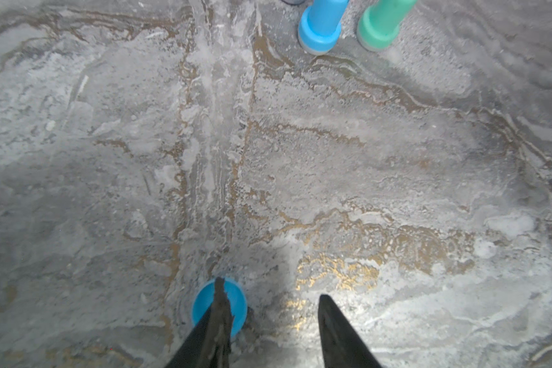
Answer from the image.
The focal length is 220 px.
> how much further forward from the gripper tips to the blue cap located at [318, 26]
Approx. 4 inches.
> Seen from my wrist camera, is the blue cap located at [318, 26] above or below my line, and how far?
Up: 4 inches.
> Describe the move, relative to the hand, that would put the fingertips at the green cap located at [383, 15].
Right: 3 inches, up: 4 inches, forward: 4 inches.
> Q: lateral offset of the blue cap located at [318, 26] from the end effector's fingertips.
Right: 1 inch.
